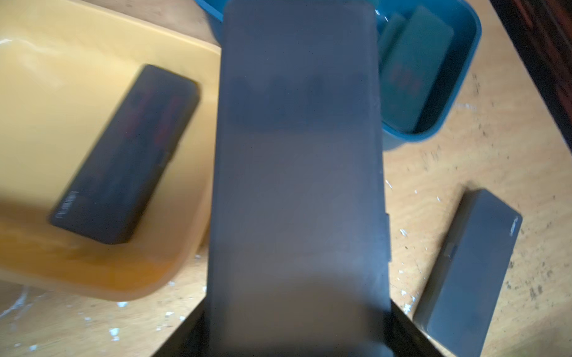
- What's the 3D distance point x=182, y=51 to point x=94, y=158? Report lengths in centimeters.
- roughly 14.5 cm
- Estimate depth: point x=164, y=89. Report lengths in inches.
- Somewhere near 10.0 in.
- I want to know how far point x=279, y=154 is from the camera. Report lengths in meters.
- Its depth is about 0.079 m.
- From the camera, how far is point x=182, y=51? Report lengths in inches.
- Maybe 9.3 in.
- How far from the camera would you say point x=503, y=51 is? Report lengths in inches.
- It's about 14.8 in away.
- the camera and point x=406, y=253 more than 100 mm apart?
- yes
